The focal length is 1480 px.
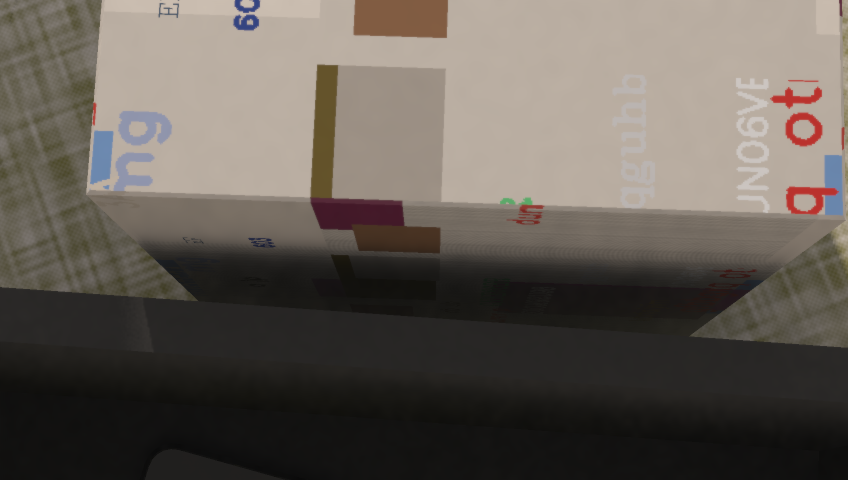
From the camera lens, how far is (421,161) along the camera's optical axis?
0.295 meters

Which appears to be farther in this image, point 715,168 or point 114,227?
point 114,227

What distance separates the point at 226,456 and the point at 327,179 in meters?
0.221

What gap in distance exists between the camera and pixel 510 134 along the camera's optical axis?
0.296m

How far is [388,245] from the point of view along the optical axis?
13.27 inches

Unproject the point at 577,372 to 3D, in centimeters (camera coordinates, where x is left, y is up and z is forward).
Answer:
(-3.4, -3.0, 33.1)

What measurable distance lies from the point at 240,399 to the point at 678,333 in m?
0.139

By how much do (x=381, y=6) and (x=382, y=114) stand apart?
23 mm

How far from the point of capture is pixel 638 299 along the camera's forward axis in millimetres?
402

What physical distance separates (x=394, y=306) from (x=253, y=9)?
14.9cm

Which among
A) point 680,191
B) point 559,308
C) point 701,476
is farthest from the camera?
point 701,476

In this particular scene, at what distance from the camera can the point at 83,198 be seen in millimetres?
513

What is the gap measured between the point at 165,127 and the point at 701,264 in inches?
5.12

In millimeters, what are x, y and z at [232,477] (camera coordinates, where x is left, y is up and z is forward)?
(63, -78, 484)

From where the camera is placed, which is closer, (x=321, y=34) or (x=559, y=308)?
(x=321, y=34)

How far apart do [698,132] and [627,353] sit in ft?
0.196

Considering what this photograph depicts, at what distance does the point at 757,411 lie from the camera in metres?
0.367

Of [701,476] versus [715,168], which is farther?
[701,476]

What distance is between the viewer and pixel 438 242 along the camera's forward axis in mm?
331

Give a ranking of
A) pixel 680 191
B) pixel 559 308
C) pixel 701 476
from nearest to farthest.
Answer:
pixel 680 191 → pixel 559 308 → pixel 701 476

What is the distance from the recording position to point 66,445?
0.494 meters

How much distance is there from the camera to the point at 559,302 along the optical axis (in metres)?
0.413

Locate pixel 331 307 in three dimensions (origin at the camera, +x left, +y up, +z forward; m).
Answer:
(0.027, -0.020, 0.438)
